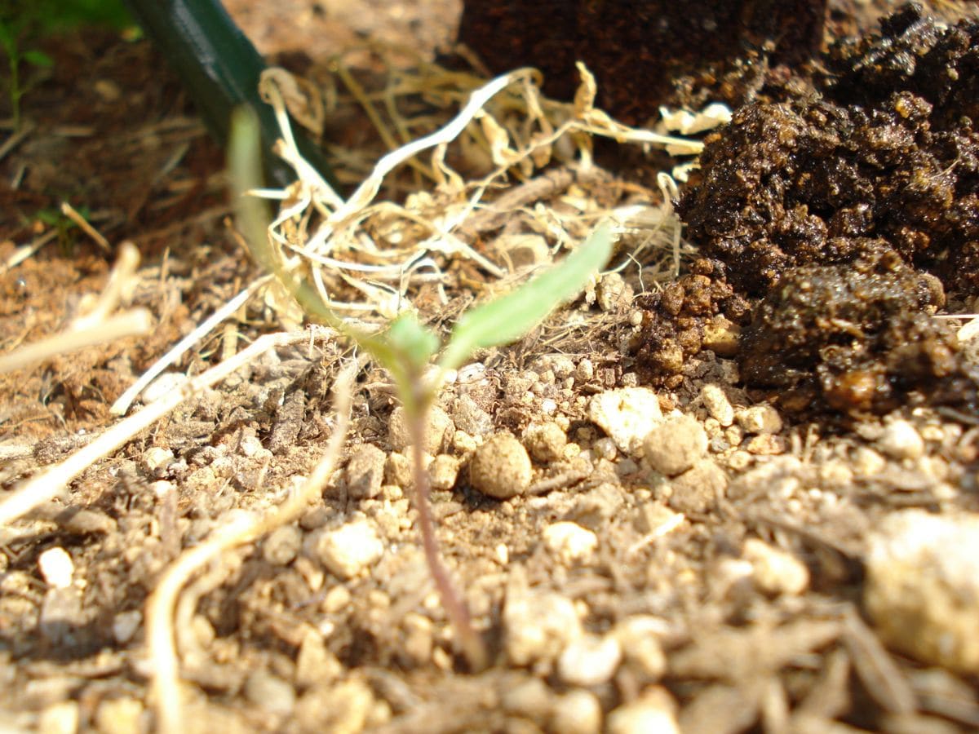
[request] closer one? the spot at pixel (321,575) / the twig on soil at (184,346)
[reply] the spot at pixel (321,575)
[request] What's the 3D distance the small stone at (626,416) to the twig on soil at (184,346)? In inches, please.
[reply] approximately 2 inches
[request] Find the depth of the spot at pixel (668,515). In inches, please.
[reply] approximately 4 inches
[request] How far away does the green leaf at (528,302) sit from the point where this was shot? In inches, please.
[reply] approximately 3 inches
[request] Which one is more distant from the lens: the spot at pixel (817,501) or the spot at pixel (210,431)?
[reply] the spot at pixel (210,431)
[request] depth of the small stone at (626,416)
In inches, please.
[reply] approximately 4 inches
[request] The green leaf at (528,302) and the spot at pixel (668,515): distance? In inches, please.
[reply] approximately 1 inch
